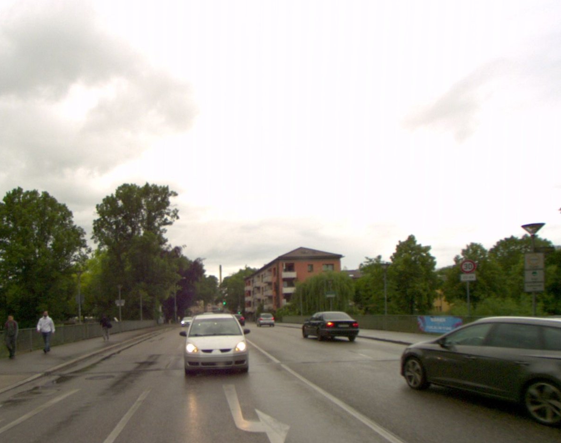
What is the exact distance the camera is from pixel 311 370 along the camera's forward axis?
37.4ft

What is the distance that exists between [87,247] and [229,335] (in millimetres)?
59019

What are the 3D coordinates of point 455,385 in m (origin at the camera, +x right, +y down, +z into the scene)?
(2.81, 2.73, 7.49)

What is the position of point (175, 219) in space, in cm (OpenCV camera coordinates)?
(-1701, -56, 6759)

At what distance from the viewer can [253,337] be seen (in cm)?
2394

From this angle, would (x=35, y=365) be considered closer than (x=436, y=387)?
No

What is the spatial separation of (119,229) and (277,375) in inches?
2251

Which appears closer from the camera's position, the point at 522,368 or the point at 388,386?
the point at 522,368

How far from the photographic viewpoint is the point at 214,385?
9.17 metres

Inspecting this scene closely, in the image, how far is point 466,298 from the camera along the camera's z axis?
74.8 metres

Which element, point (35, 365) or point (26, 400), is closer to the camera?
point (26, 400)

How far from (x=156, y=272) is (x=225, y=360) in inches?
2043

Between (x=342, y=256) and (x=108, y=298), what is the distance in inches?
1698

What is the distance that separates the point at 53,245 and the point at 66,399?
6420 cm

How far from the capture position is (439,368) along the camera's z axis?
25.5 feet

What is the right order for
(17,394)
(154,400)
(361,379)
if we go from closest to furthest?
(154,400)
(17,394)
(361,379)

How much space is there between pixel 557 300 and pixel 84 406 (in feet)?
78.6

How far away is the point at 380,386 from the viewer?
30.3ft

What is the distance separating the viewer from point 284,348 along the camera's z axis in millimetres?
17161

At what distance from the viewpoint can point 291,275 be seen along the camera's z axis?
7974 centimetres

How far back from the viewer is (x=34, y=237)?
52.7 metres

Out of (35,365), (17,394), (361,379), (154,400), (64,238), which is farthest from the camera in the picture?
(64,238)

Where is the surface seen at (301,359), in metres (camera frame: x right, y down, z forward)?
(0.62, 4.48, 13.95)
